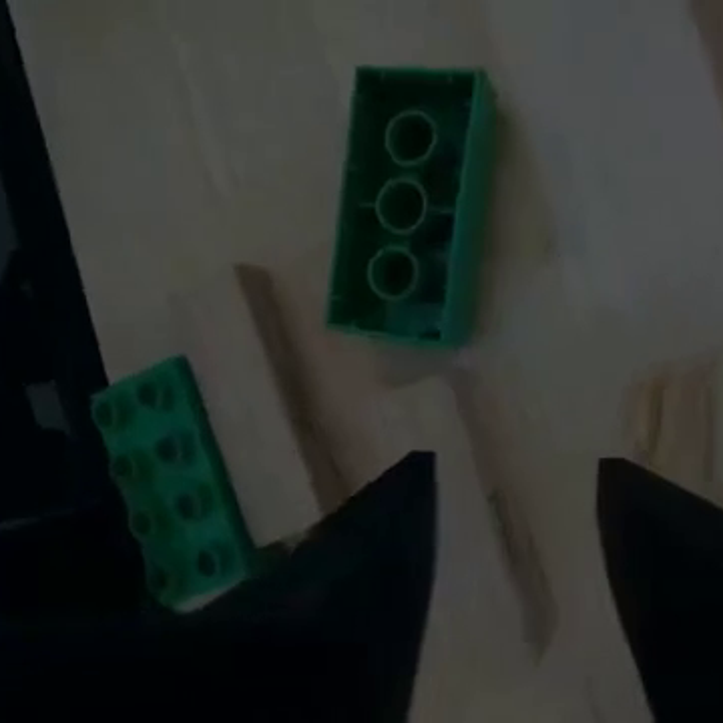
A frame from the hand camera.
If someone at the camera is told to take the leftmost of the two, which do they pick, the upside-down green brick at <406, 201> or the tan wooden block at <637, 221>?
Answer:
the upside-down green brick
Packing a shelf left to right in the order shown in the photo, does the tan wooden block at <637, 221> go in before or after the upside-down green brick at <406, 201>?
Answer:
after
